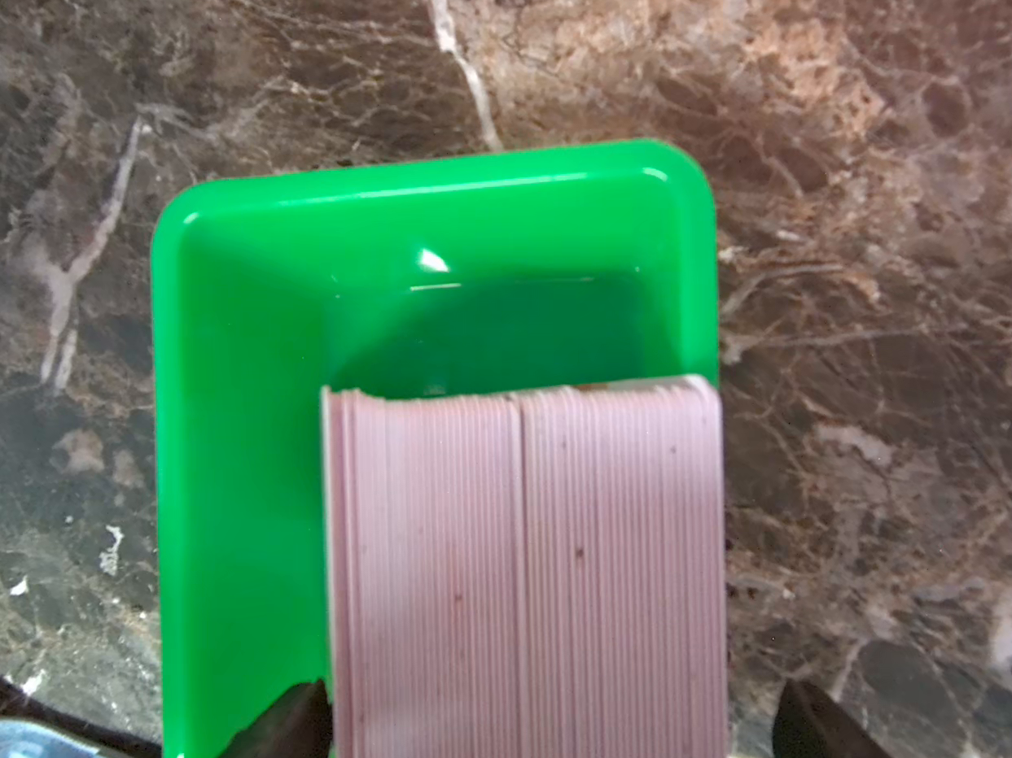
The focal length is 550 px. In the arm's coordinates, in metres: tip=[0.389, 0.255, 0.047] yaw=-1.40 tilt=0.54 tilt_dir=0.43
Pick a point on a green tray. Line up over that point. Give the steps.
Green tray: at (523, 268)
Where the gripper would land: (548, 709)
Offset right in the picture ≈ -0.009 m
Offset up in the picture ≈ 0.079 m
Picture right, in the arm's axes = (cos(yaw), sin(yaw)) = (cos(-1.40), sin(-1.40)) = (0.170, -0.985)
Picture up, in the arm's axes = (-sin(yaw), cos(yaw)) = (0.985, 0.170)
Move = offset right × picture right + offset up × picture up = -0.009 × (0.170, -0.985) + 0.079 × (0.985, 0.170) = (0.076, 0.022) m
New position = tip + move = (0.389, 0.255) + (0.076, 0.022) = (0.465, 0.277) m
Length of the move = √(0.076² + 0.022²) = 0.079 m
Lined up before moving (within 0.02 m)? 0.079 ≥ 0.02, so no
